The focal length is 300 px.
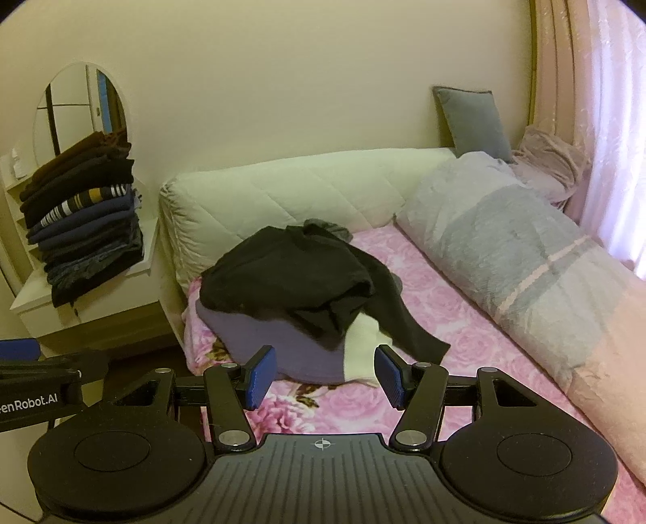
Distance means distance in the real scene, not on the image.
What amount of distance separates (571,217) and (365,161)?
114.8 centimetres

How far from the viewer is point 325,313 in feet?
2.153

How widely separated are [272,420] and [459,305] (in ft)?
1.946

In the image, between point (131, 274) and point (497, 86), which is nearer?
point (131, 274)

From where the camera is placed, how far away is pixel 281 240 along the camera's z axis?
0.818 meters

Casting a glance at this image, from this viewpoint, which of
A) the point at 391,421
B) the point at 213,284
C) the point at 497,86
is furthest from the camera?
the point at 497,86

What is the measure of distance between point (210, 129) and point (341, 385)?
2.990 ft

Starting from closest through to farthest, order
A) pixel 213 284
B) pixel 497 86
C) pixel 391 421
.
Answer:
pixel 391 421, pixel 213 284, pixel 497 86

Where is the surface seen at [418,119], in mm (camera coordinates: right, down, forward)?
(431, -706, 1142)

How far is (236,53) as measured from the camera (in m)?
0.776

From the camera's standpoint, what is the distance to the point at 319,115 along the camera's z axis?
1.013 metres

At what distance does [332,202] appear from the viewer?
1051mm

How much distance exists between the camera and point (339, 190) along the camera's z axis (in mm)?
1046

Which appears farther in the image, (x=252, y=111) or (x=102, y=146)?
(x=252, y=111)

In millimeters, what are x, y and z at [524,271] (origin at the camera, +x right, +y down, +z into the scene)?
(588, -19, 720)

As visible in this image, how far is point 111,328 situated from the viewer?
1.201 m

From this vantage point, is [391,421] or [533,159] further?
[533,159]

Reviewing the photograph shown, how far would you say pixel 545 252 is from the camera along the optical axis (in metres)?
0.742

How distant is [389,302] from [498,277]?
0.338m

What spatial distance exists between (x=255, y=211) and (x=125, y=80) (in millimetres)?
690

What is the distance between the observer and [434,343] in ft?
2.250

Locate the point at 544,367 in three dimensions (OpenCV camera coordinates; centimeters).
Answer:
(54.7, 21.8, 55.5)

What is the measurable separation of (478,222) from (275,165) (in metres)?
0.719
